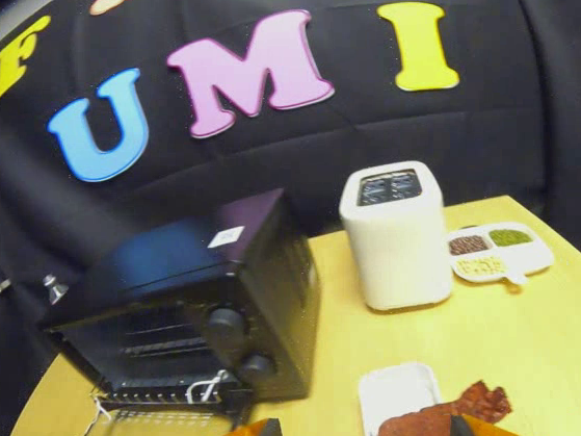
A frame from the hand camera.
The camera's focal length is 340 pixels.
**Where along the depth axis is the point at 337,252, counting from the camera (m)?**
0.626 m

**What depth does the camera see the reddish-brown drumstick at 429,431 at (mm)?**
183 mm

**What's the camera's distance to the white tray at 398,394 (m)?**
0.261 m

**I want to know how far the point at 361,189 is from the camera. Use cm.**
46.9 cm

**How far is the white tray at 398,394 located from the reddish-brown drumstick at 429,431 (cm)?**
8.0 cm

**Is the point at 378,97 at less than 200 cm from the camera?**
Yes

